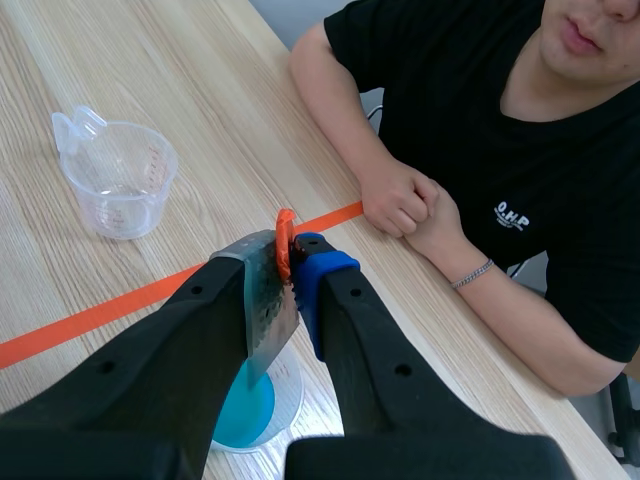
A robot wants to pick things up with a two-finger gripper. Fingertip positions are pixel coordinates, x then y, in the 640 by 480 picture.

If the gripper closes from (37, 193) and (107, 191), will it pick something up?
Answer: Yes

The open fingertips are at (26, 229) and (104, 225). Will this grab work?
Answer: No

